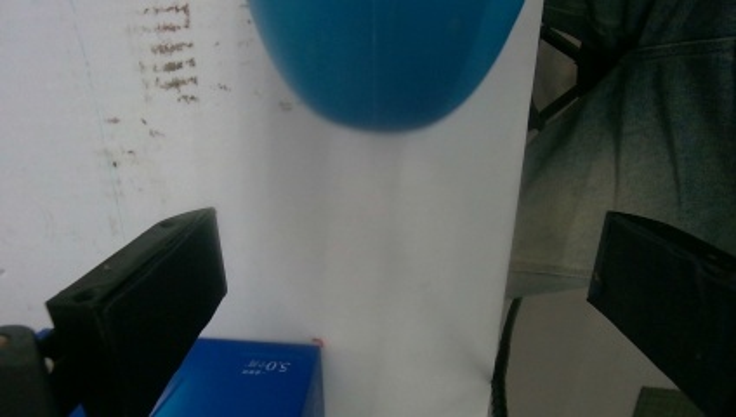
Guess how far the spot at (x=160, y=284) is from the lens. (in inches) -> 2.8 in.
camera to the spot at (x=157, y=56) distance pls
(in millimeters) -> 251 mm.
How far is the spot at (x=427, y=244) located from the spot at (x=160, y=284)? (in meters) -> 0.226 m.
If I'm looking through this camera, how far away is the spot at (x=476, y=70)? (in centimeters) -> 24.2 cm.
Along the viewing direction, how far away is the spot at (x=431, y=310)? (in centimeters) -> 29.6 cm.
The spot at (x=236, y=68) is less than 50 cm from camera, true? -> Yes.
